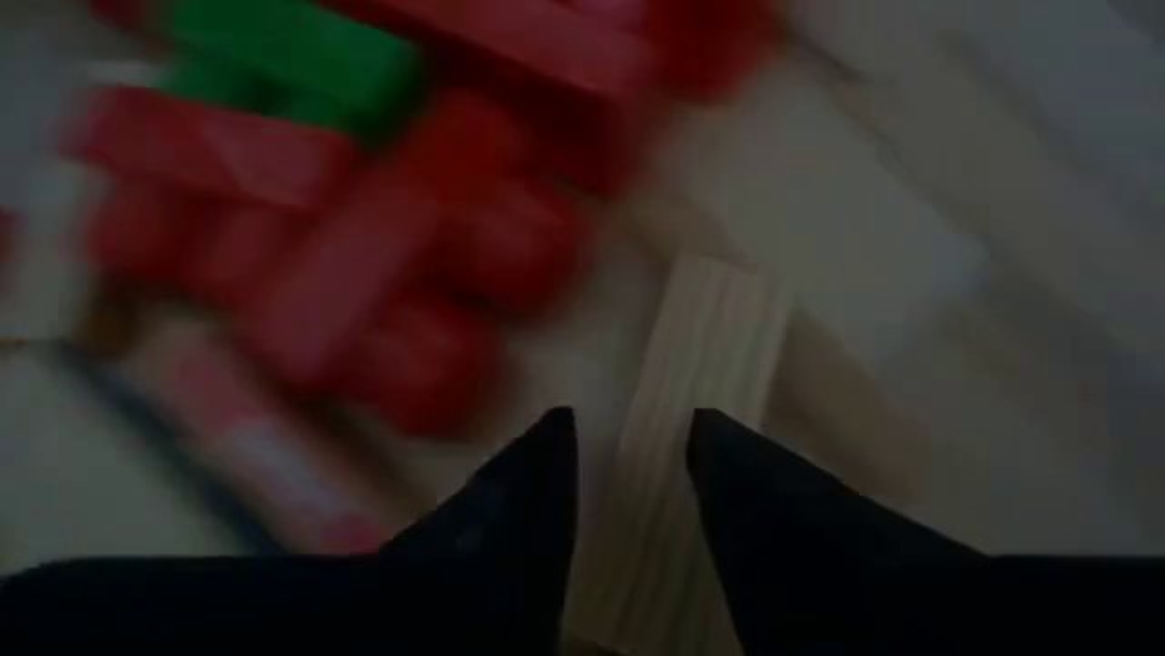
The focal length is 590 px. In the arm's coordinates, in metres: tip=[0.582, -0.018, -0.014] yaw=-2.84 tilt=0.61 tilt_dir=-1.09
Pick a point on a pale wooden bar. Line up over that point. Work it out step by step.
Pale wooden bar: at (699, 347)
Where the gripper would land: (642, 431)
Gap right in the picture ≈ 0.010 m
Gap up in the picture ≈ 0.013 m
Picture right, in the arm's axes = (cos(yaw), sin(yaw)) = (cos(-2.84), sin(-2.84)) = (-0.955, -0.297)
Picture up, in the arm's axes = (-sin(yaw), cos(yaw)) = (0.297, -0.955)
Move = gap right × picture right + gap up × picture up = 0.010 × (-0.955, -0.297) + 0.013 × (0.297, -0.955) = (-0.006, -0.015) m
Goal = tip + move = (0.582, -0.018) + (-0.006, -0.015) = (0.576, -0.033) m
Length of the move = √((-0.006)² + (-0.015)²) = 0.016 m
Lined up before the move (within 0.02 m)? 0.016 < 0.02, so yes
